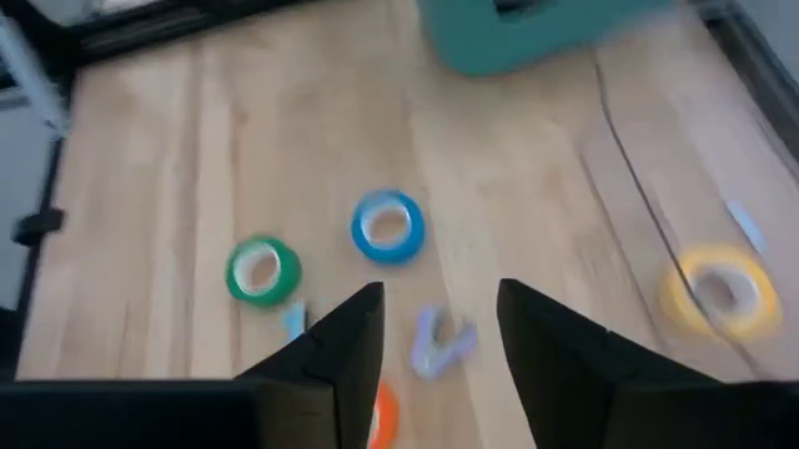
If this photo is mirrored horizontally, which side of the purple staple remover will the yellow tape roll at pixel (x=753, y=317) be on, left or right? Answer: left
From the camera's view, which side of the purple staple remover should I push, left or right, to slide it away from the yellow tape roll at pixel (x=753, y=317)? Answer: right
